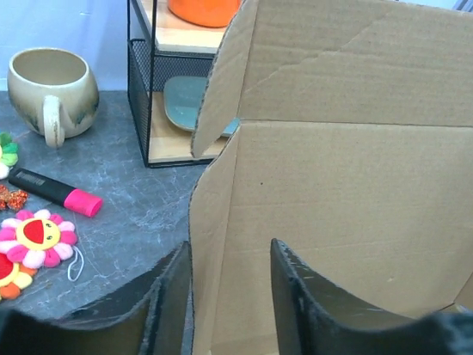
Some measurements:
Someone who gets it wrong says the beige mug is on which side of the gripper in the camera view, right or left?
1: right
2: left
1

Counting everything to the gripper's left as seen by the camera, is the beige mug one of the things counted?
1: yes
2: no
1

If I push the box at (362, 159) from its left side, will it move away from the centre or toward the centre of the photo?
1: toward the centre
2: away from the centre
2

